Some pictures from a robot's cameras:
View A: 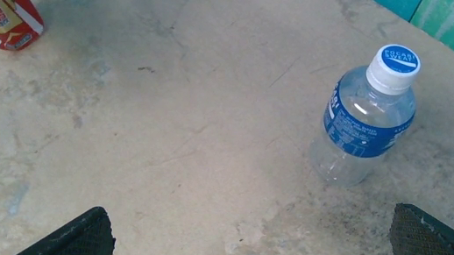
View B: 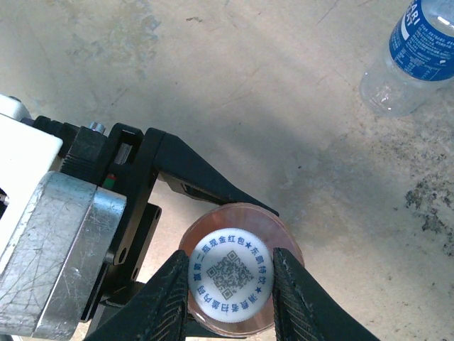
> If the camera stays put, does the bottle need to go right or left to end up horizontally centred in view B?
left
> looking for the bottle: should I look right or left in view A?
right
